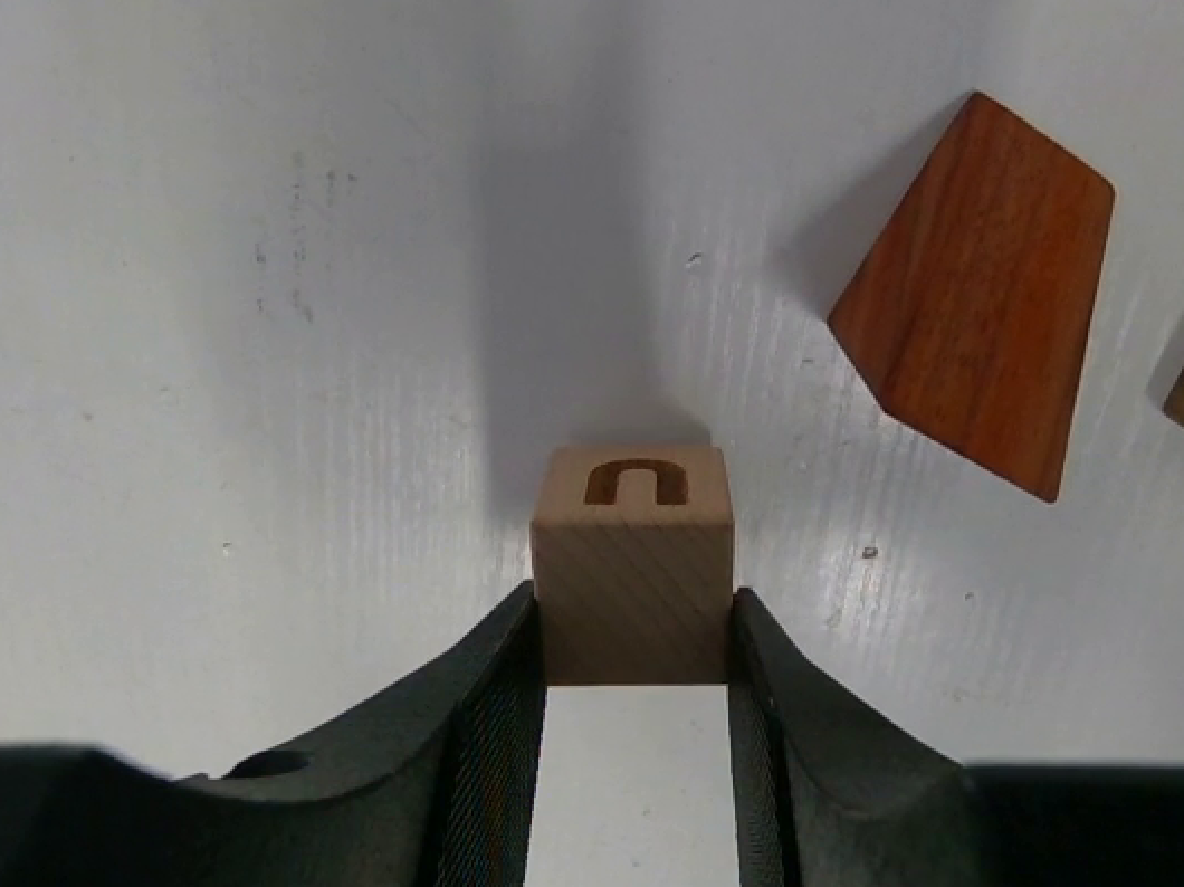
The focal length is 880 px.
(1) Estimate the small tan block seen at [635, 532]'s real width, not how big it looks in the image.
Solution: roughly 2.9 centimetres
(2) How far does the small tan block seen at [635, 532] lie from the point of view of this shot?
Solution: roughly 12.6 centimetres
